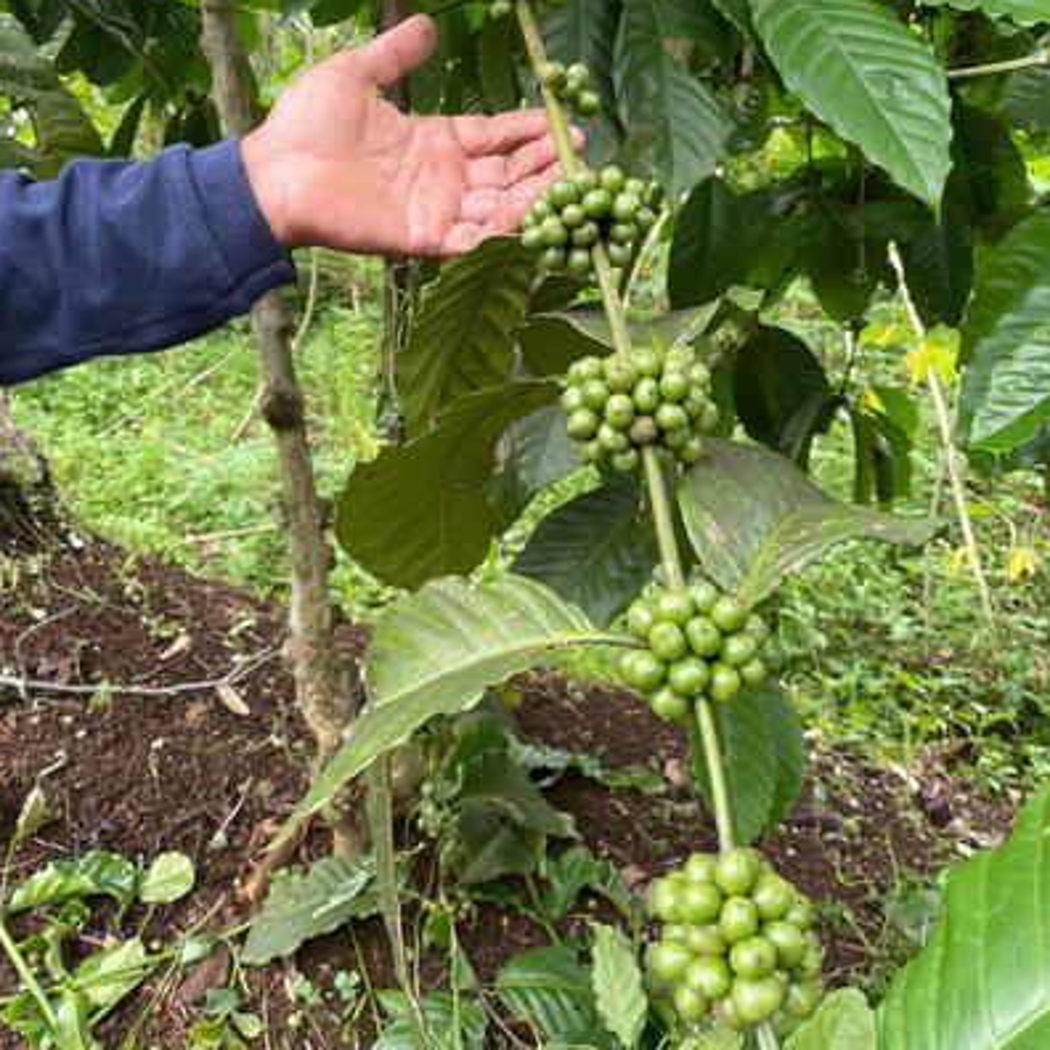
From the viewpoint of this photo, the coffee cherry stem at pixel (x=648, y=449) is 35 inches away.
